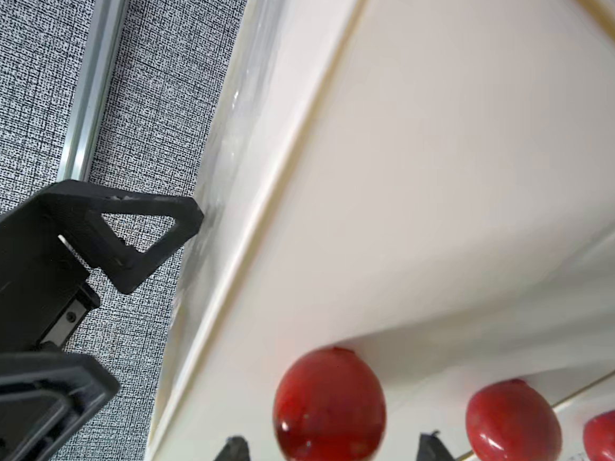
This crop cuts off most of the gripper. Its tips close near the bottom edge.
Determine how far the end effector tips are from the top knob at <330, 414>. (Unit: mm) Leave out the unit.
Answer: 16
